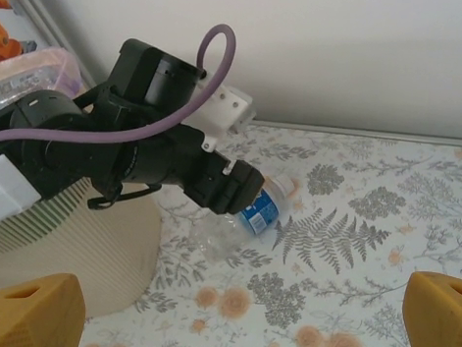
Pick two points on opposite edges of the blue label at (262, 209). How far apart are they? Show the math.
Physical size ≈ 4.9 cm
Opposite edges: (246, 224), (273, 201)
Apparent size = √((273 − 246)² + (224 − 201)²) = 35 px
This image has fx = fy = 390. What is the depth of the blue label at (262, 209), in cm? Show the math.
Depth = focal length × physical size / apparent size = 390 × 4.9 / 35 = 54.6 cm
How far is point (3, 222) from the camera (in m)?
0.375
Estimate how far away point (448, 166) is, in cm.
54.7
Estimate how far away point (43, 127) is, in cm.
27.3
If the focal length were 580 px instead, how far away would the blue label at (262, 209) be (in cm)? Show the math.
Depth = focal length × physical size / apparent size = 580 × 4.9 / 35 = 81.2 cm
